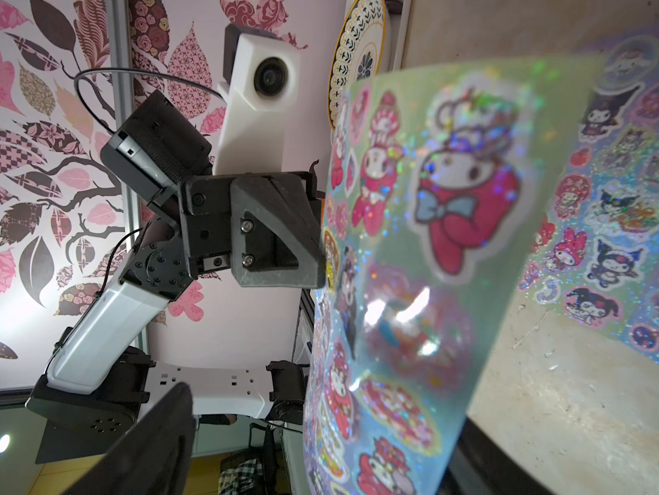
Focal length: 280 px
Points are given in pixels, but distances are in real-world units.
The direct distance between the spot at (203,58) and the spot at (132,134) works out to 455 millimetres.
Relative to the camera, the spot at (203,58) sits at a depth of 531 millimetres.
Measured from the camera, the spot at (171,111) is 202 millimetres away.
